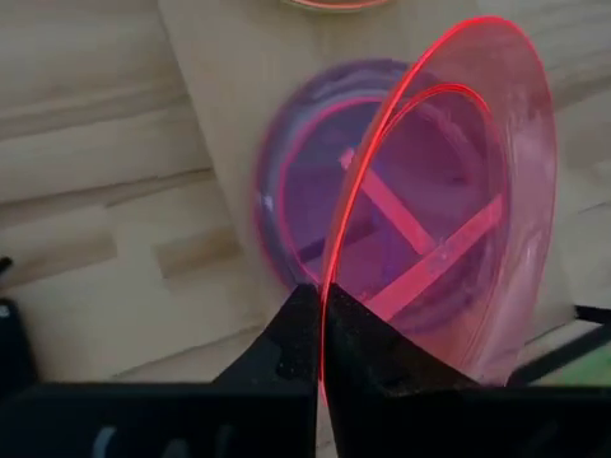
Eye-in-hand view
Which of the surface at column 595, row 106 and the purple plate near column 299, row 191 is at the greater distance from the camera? surface at column 595, row 106
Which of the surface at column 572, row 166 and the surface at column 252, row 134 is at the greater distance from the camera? surface at column 572, row 166
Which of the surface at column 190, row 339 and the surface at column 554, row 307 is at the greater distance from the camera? surface at column 190, row 339
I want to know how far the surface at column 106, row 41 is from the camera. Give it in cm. 33.5
